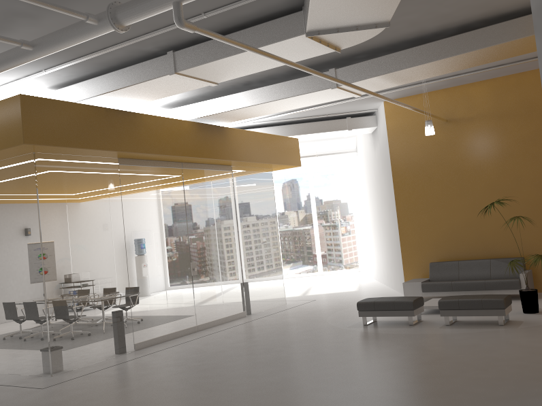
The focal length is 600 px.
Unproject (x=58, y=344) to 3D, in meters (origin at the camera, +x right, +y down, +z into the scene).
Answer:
(-3.12, 2.08, 8.79)

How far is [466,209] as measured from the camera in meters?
13.2

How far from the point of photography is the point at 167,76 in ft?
27.9

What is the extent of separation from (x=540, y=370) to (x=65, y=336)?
251 inches

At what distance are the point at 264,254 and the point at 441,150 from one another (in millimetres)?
4572

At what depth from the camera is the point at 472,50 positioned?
8.81 metres

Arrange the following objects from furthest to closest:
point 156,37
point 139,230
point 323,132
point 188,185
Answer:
point 323,132 > point 188,185 > point 139,230 > point 156,37

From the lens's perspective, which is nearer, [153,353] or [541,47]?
[541,47]

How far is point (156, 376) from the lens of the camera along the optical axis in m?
8.04

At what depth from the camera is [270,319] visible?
1228 centimetres

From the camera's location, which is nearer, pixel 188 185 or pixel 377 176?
pixel 188 185

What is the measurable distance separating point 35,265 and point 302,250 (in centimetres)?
1405

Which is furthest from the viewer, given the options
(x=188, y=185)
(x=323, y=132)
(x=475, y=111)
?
(x=323, y=132)

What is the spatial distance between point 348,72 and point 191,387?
548 cm

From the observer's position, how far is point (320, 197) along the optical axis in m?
22.1

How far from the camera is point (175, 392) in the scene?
709cm

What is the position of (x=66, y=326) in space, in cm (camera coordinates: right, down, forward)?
(-306, 186, 894)

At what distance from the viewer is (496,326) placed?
9.32 meters

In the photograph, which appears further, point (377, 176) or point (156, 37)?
point (377, 176)

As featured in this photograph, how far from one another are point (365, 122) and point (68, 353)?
9328 millimetres

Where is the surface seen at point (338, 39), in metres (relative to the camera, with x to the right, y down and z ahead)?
(0.85, -2.08, 7.68)

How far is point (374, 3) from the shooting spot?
21.4 feet

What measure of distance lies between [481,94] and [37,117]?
29.9 feet
